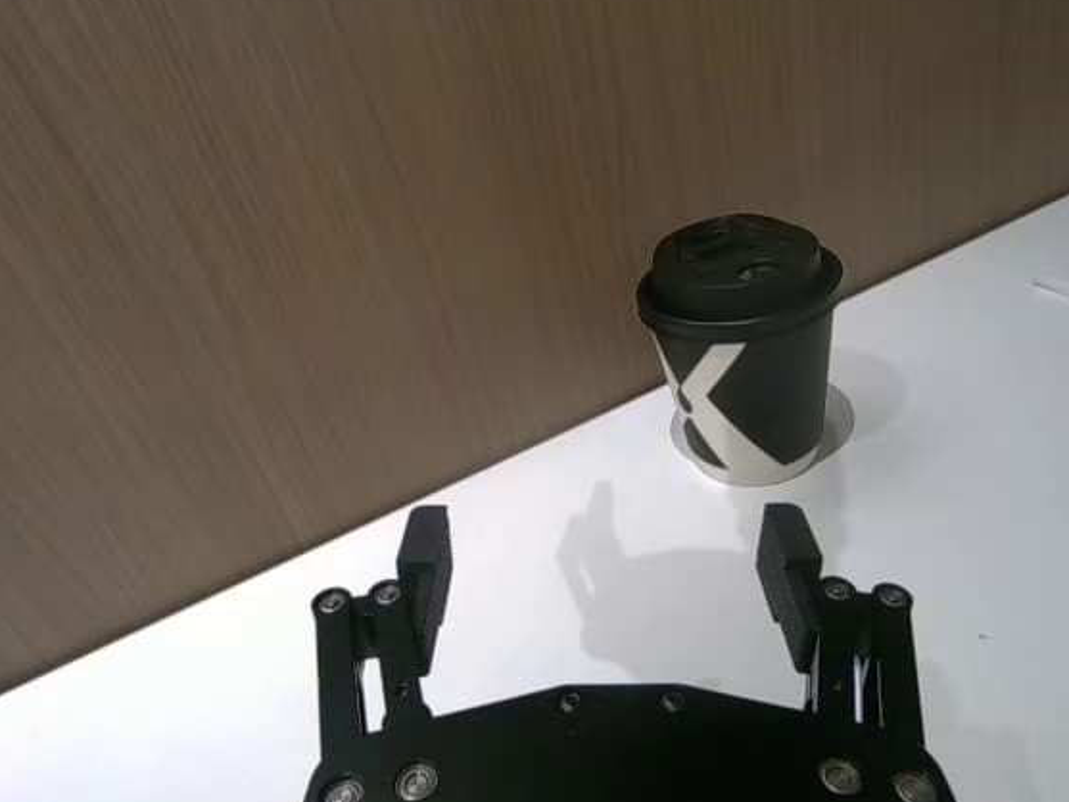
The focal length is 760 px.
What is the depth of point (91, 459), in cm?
32.0
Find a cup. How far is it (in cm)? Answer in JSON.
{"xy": [736, 298], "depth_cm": 29.6}
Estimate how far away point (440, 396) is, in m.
0.39
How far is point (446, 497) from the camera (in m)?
0.40
